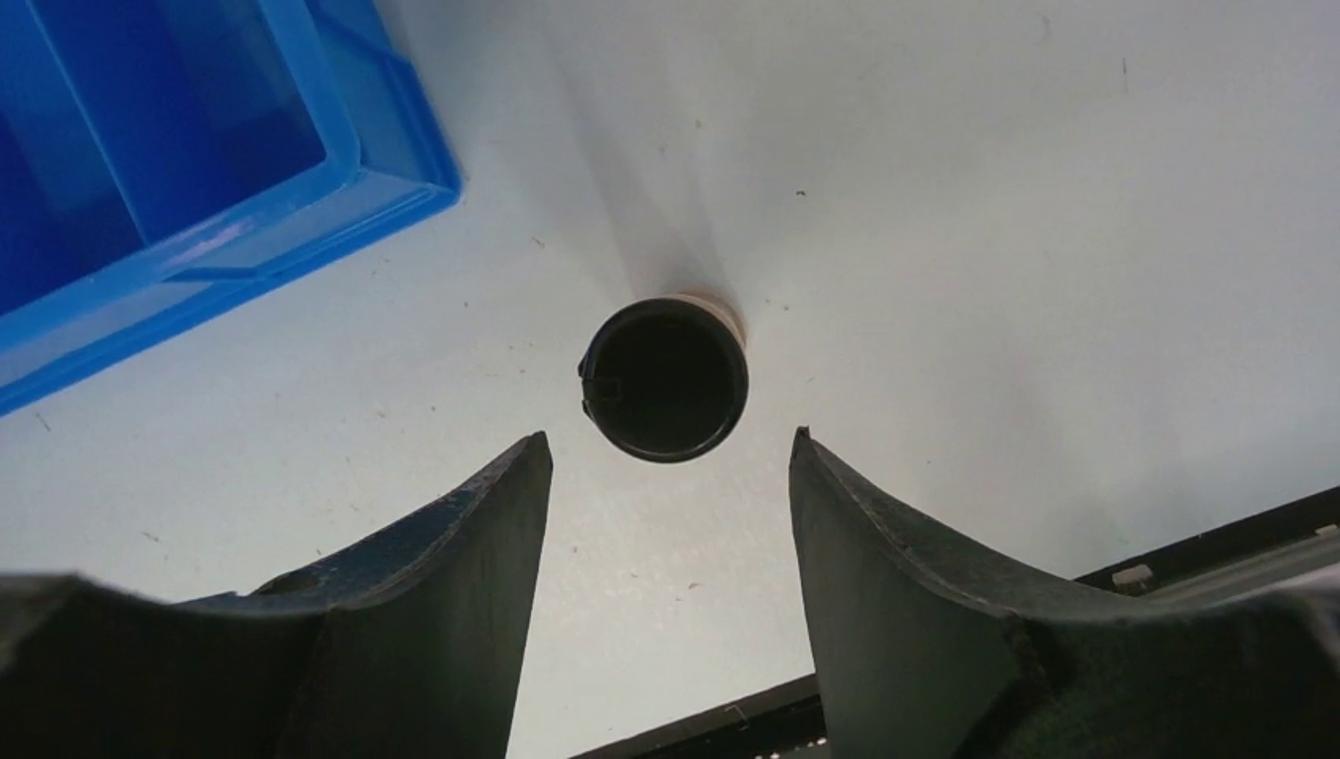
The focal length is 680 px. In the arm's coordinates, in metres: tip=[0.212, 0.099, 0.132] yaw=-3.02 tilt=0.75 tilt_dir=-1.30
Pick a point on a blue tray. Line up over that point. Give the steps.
Blue tray: pixel (225, 149)
Spot straight below the gripper: (678, 437)
Offset right in the image ≈ -0.193 m
Offset up in the image ≈ 0.089 m
Image right, in the arm's axes = (cos(yaw), sin(yaw)) = (cos(-3.02), sin(-3.02)) = (-0.993, -0.121)
Image up, in the arm's axes = (-sin(yaw), cos(yaw)) = (0.121, -0.993)
Move = offset right × image right + offset up × image up = -0.193 × (-0.993, -0.121) + 0.089 × (0.121, -0.993) = (0.202, -0.065) m
New position = tip + move = (0.212, 0.099) + (0.202, -0.065) = (0.414, 0.034) m
Length of the move = √(0.202² + (-0.065)²) = 0.212 m
Lined up before the move (within 0.02 m)? 0.212 ≥ 0.02, so no
